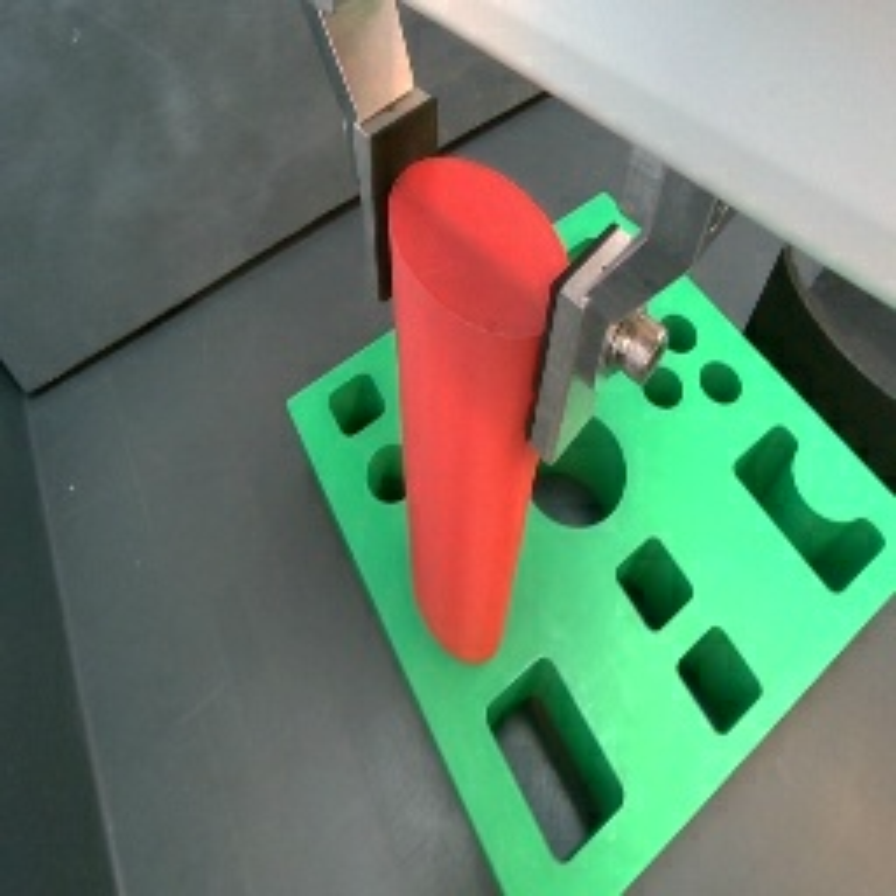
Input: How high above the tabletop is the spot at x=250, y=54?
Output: Roughly 7.9 cm
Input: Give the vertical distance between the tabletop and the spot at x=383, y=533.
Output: Roughly 4.8 cm
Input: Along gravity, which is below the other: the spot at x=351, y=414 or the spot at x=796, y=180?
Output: The spot at x=351, y=414
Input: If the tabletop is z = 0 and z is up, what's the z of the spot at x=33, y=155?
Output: Roughly 8.1 cm
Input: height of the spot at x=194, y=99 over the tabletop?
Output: Roughly 7.3 cm
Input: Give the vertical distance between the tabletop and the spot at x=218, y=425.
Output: Roughly 0.0 cm
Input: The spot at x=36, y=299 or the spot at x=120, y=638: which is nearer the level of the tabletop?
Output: The spot at x=120, y=638
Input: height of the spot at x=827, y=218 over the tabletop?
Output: Roughly 24.3 cm
